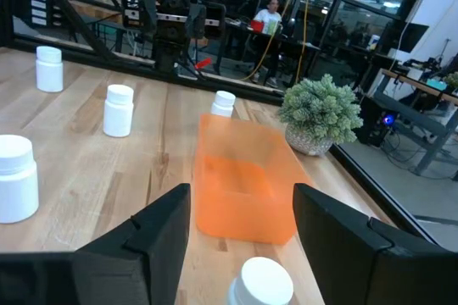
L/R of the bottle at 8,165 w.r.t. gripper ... left
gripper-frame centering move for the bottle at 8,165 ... left: 18.7 cm and down: 3.4 cm
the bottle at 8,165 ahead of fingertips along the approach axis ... 11.0 cm
